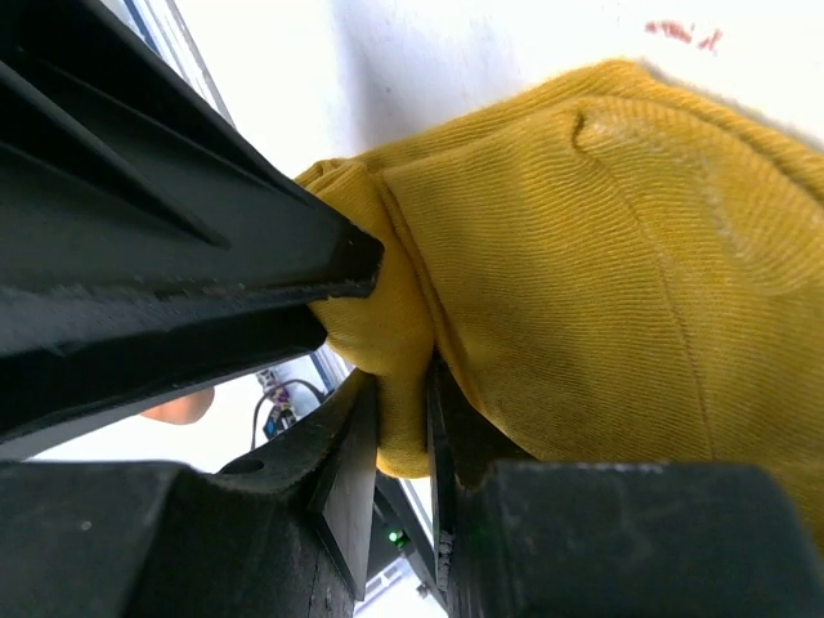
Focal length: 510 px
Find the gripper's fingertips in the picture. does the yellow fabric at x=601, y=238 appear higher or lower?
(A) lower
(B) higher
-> (B) higher
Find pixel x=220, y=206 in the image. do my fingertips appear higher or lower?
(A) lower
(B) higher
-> (A) lower
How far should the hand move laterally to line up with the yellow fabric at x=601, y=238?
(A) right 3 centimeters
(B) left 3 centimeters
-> (A) right 3 centimeters
